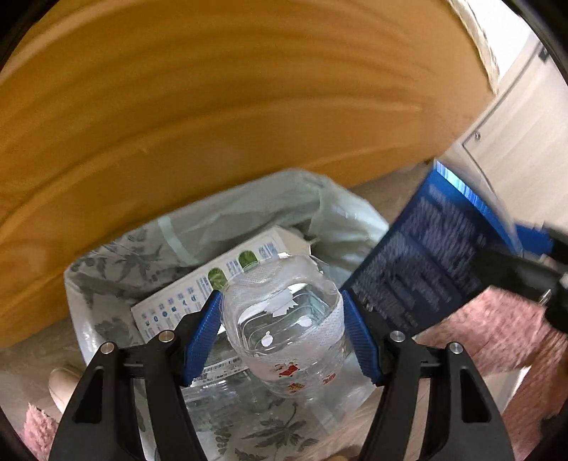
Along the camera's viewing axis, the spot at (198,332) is 0.079 metres out.
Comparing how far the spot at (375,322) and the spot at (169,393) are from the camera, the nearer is the spot at (169,393).
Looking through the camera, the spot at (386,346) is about 0.068 metres away.
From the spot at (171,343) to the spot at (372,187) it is 0.518 metres.
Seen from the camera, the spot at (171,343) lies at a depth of 0.067 metres.
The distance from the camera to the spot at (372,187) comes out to 0.487 metres.
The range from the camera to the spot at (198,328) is 0.081 metres.
